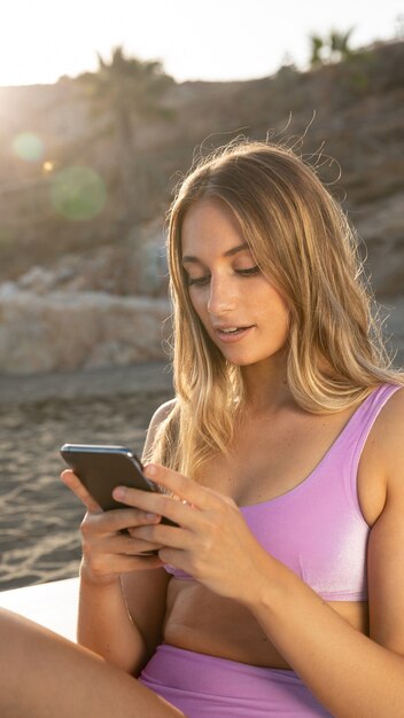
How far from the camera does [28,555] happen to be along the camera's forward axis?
6.59 meters

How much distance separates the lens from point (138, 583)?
88.4 inches

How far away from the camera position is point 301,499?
1907 millimetres

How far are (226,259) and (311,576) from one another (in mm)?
655

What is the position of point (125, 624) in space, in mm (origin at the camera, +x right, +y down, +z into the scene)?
(-158, 551, 2107)

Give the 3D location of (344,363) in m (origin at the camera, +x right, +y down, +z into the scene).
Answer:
(0.30, 0.01, 2.11)

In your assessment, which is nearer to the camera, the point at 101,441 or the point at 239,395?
the point at 239,395

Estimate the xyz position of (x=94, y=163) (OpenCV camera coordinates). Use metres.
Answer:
(-3.74, -6.82, 35.41)

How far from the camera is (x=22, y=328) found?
1486cm

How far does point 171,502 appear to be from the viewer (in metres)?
1.52

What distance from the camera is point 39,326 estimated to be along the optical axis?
49.0 feet

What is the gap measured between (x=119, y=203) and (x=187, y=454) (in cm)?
2934

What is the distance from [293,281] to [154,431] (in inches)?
24.3

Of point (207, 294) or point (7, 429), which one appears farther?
point (7, 429)

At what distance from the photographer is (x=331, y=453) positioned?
6.36 ft

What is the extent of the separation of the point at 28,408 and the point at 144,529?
10.7 m

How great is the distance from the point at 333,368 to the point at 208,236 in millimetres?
386

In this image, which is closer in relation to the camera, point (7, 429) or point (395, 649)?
point (395, 649)

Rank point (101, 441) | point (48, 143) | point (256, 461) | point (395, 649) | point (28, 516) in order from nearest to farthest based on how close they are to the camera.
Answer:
point (395, 649) < point (256, 461) < point (28, 516) < point (101, 441) < point (48, 143)

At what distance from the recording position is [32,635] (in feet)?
5.80

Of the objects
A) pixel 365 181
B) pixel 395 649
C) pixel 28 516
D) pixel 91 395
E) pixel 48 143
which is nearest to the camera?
pixel 395 649

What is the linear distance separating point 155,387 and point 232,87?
30.3 meters

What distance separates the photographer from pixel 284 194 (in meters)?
2.05
